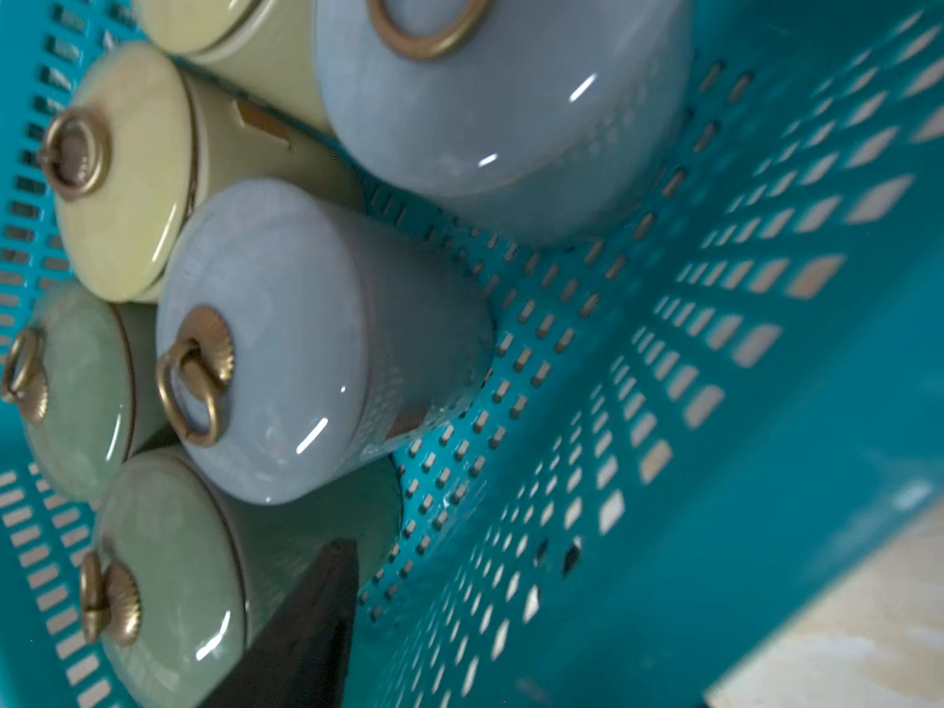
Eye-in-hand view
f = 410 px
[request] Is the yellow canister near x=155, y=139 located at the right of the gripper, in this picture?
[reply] No
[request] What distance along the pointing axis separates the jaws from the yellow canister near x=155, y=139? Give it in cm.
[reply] Something like 7.8 cm.
